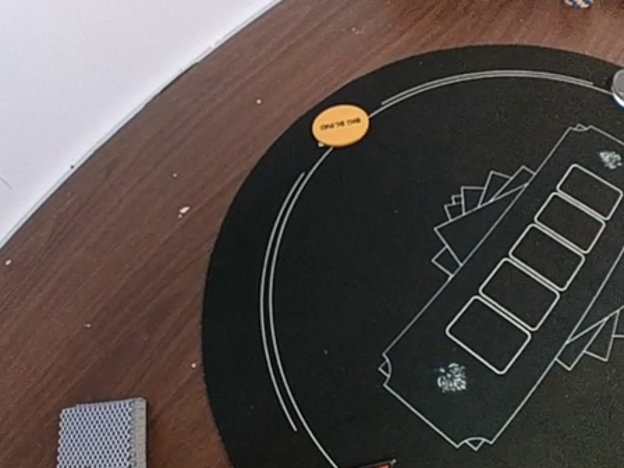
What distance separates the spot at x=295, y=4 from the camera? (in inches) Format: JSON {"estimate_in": 21.9}
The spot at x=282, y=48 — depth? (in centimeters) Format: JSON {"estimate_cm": 50.1}
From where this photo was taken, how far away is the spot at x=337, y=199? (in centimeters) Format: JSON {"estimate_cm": 35.6}
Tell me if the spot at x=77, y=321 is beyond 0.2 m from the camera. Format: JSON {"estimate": true}
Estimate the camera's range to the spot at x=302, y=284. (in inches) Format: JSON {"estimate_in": 12.7}
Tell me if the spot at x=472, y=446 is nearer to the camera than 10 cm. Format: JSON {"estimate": false}
